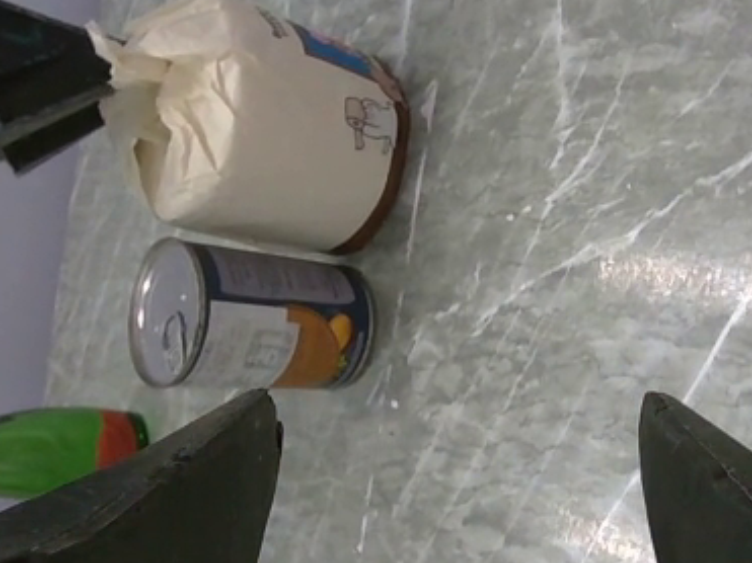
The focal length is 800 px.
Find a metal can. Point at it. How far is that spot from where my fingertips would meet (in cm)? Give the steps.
Where the fingertips would meet: at (454, 410), depth ≈ 14.9 cm
Metal can: at (221, 316), depth ≈ 37.4 cm
Ahead = object depth - fingertip depth = 37.4 - 14.9 = 22.5 cm
Right of the fingertips ≈ -11.7 cm
Down from the fingertips ≈ -1.6 cm
Total distance = sqrt(ahead^2 + right^2 + down^2) = sqrt(22.5^2 + (-11.7)^2 + (-1.6)^2) = 25.4 cm
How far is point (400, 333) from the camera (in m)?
0.433
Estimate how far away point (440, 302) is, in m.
0.414
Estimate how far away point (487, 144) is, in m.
0.402
